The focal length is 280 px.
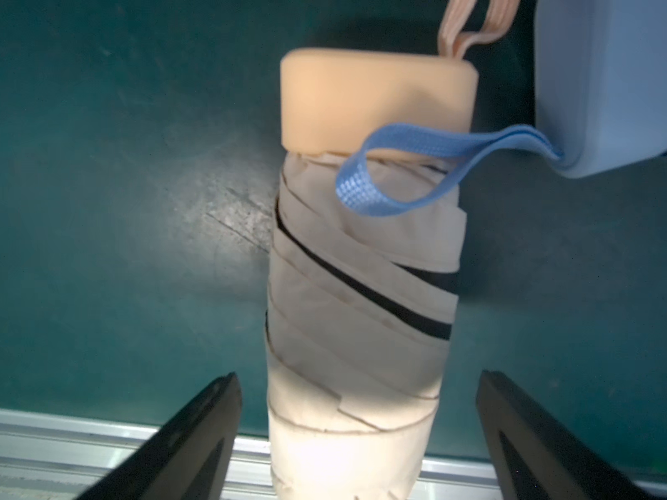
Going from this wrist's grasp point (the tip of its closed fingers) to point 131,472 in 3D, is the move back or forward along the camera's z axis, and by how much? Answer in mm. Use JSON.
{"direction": "back", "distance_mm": 33}

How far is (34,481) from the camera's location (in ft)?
0.60

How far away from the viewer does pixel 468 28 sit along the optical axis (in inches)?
3.27

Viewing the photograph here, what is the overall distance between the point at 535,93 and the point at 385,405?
0.11 meters

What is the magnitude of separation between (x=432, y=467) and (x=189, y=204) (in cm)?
18.2

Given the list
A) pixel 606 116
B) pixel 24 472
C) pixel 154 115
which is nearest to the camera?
pixel 606 116

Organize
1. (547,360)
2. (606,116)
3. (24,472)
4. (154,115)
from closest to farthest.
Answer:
(606,116) < (154,115) < (547,360) < (24,472)

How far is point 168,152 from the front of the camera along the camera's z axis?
105 mm

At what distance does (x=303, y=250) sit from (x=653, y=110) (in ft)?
0.33

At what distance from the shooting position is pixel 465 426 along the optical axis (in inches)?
5.97

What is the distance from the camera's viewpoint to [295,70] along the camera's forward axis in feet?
0.24

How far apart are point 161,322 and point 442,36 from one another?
154 mm

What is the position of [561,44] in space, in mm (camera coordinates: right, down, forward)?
(66, -55, 74)

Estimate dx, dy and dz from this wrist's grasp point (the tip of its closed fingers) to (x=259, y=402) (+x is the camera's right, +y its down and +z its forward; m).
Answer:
(-0.045, 0.026, 0.054)

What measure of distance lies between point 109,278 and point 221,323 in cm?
4.9

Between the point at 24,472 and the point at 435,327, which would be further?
the point at 24,472

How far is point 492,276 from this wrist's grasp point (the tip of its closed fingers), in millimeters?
74

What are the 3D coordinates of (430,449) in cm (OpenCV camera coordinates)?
(5.6, 10.6, 16.0)

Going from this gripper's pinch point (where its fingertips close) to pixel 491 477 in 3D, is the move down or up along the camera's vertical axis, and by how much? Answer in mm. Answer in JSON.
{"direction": "down", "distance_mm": 77}

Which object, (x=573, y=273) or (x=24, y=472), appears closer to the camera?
(x=573, y=273)

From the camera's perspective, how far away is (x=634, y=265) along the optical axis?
11.0cm

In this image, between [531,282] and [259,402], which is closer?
[531,282]

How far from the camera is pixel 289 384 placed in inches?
3.49

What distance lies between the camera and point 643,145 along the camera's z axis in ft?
0.23

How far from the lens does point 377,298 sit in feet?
0.26

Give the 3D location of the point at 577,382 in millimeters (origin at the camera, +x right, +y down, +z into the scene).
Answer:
(125, 63, 136)

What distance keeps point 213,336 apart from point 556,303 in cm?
15.7
